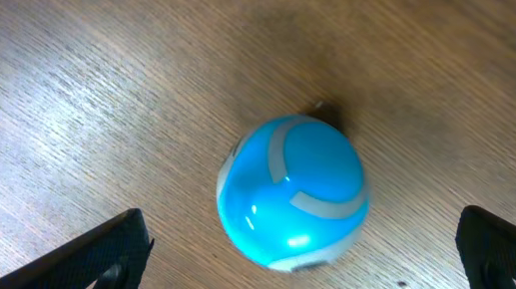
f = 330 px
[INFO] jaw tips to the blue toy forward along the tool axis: 0.008 meters.
